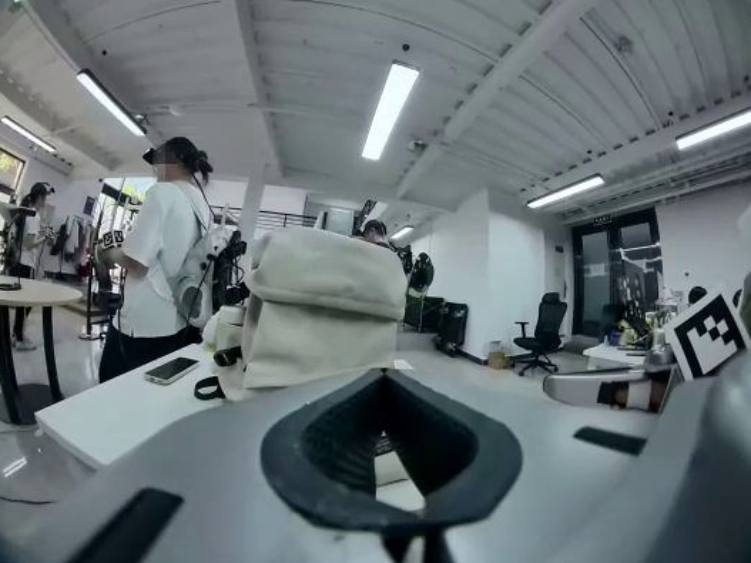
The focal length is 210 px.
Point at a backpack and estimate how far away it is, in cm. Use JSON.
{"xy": [321, 312], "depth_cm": 32.9}
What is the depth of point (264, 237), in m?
0.319
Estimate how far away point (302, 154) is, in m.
2.905
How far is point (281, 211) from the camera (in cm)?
432.3
